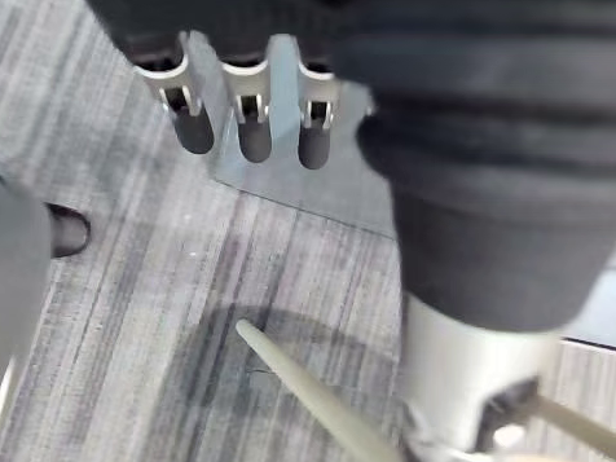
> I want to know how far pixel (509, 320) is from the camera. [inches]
roughly 2.8 in
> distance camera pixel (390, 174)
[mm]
roughly 64 mm
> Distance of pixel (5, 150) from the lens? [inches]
roughly 18.9 in
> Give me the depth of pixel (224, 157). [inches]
roughly 21.6 in
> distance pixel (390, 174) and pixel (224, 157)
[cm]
roughly 51.1 cm
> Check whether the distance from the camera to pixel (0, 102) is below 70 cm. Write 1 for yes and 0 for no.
1
